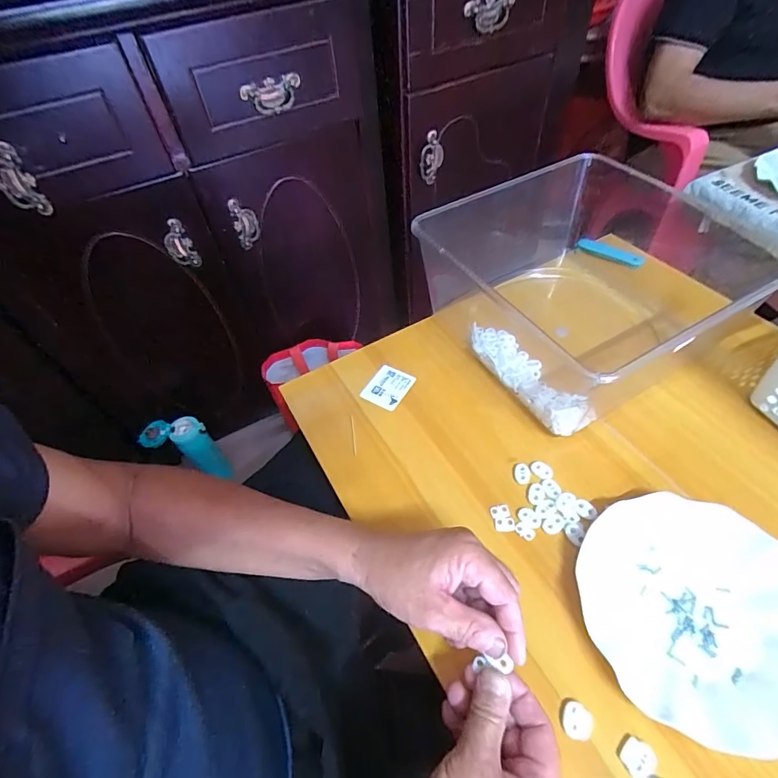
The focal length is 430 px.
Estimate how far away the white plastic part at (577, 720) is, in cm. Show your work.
Edge pixels: (575, 700), (575, 741)
True size ≈ 3.1 cm
Size in the image = 741 - 700 = 41 px
Distance from the camera = focal length * true size / size in the image = 430 * 3.1 / 41 = 32.5 cm
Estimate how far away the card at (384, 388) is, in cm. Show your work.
Edge pixels: (400, 370), (374, 405)
True size ≈ 5.4 cm
Size in the image = sqrt((400 - 374)^2 + (405 - 370)^2) = 44 px
Distance from the camera = focal length * true size / size in the image = 430 * 5.4 / 44 = 52.8 cm
